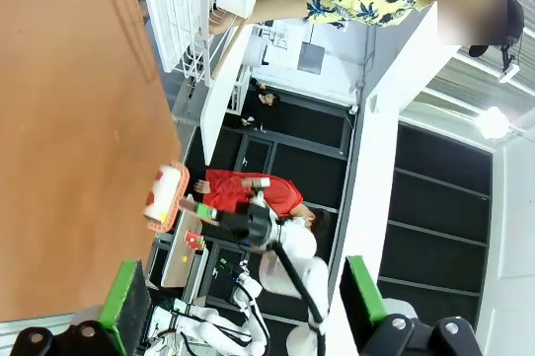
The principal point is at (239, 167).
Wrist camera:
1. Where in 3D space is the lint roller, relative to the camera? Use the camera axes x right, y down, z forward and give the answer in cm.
[-14.0, 5.9, 65.4]
